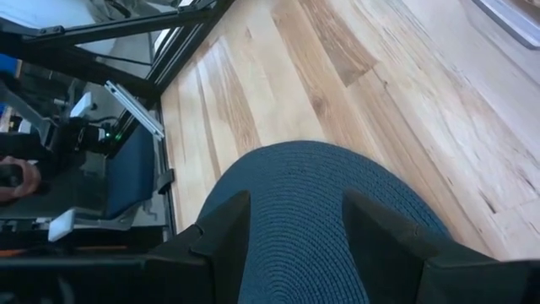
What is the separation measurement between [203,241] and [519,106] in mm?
238

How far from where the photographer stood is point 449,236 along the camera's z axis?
0.206 metres

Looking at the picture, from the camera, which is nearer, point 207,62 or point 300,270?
point 300,270

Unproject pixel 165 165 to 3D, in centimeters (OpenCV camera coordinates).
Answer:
(-20.7, 2.4, 53.9)

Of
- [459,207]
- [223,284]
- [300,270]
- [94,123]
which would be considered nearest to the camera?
[223,284]

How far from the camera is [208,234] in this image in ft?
0.228

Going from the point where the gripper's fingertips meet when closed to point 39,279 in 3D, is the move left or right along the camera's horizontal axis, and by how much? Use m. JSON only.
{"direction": "left", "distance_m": 0.042}

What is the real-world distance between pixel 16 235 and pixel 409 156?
201.6 centimetres

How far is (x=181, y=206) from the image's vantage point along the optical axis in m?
0.475

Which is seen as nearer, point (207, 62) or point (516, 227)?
point (516, 227)

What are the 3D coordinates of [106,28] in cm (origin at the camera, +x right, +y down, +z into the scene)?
(-27.7, -21.2, 45.8)

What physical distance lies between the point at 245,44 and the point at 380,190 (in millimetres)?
310

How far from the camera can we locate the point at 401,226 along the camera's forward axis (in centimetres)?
7.4

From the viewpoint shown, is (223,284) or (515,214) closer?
(223,284)

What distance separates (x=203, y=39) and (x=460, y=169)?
1.571 ft

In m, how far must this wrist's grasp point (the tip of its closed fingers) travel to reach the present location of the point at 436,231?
0.162

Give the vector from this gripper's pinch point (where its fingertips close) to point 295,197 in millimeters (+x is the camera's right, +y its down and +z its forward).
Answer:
(18, 30, 201)

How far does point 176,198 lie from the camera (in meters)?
0.491

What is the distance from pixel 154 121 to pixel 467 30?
1.759ft

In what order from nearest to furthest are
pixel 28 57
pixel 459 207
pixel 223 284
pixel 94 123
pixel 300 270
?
pixel 223 284 → pixel 459 207 → pixel 300 270 → pixel 28 57 → pixel 94 123

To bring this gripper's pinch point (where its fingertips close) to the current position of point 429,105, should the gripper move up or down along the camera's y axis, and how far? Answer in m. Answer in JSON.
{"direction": "up", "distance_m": 0.059}

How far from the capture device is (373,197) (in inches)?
9.86

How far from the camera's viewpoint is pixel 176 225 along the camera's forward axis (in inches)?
18.71

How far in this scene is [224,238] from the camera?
0.226 feet

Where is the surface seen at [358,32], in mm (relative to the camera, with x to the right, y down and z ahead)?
(94, -131, 294)

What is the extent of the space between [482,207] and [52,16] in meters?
4.448

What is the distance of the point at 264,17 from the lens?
0.410m
